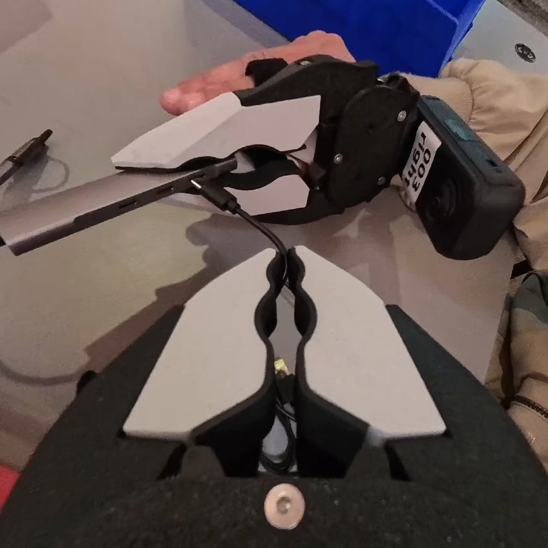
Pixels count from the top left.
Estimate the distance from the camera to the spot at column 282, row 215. ~8.0 inches
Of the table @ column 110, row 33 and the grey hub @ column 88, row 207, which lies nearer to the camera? the grey hub
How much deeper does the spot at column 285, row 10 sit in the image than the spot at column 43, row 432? ~5.0 inches
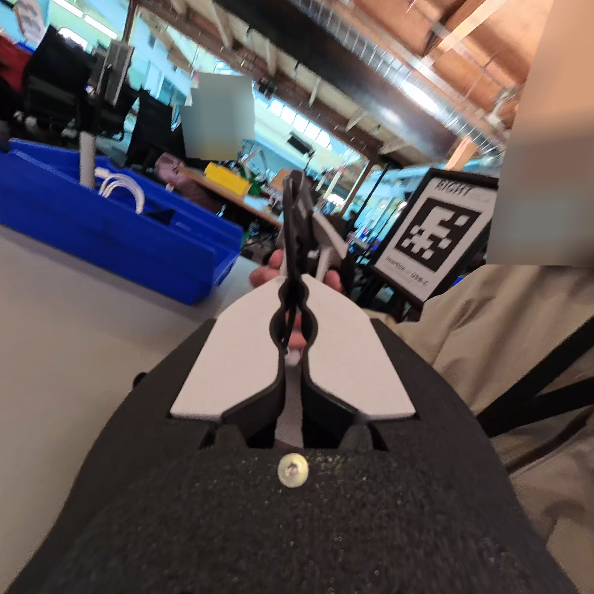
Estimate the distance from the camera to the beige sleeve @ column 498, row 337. ~11.1 inches
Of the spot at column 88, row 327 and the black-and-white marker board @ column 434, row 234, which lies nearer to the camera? the spot at column 88, row 327
